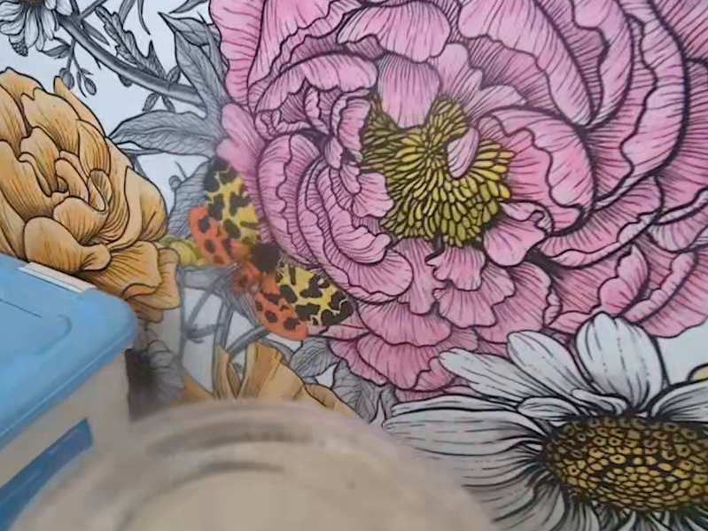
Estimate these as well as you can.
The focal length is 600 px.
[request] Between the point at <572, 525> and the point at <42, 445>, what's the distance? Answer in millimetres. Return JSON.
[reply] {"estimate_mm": 412}
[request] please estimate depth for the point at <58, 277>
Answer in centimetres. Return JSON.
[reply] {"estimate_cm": 51}
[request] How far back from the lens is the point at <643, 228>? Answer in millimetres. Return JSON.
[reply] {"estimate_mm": 372}
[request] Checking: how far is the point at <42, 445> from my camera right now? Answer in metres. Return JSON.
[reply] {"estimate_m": 0.42}
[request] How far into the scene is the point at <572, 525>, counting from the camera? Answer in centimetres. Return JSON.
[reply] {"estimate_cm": 48}
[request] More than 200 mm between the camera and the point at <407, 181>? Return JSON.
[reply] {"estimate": true}
